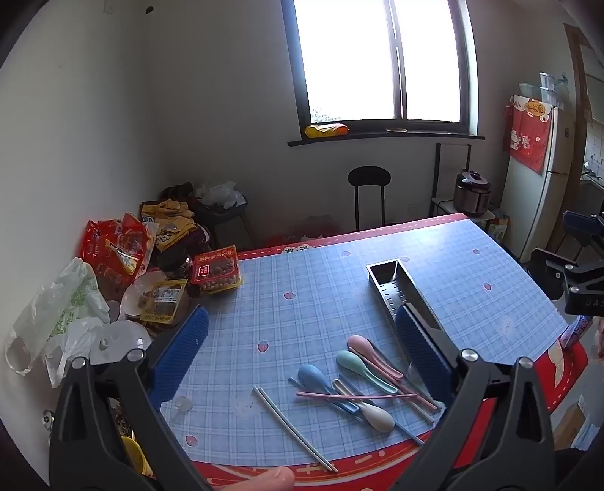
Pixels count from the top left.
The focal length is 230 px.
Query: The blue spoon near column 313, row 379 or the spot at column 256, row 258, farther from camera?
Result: spot at column 256, row 258
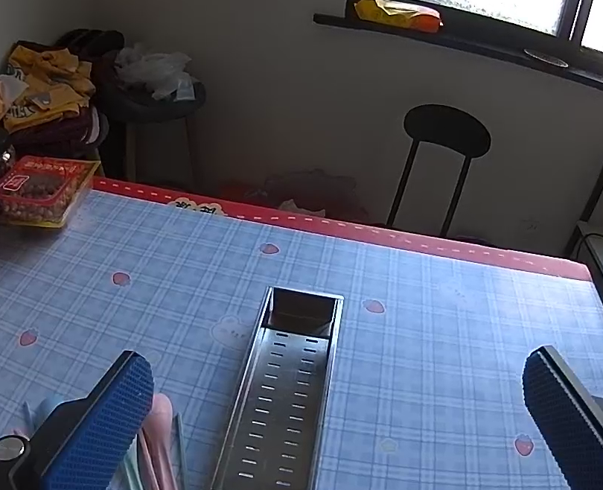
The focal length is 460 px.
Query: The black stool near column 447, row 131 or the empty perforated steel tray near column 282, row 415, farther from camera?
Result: black stool
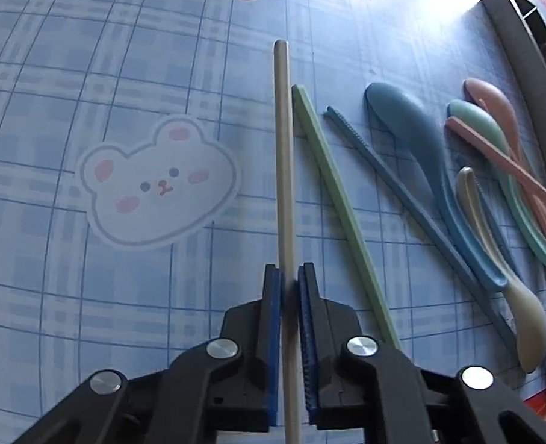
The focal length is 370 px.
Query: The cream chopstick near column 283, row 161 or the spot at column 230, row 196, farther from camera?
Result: spot at column 230, row 196
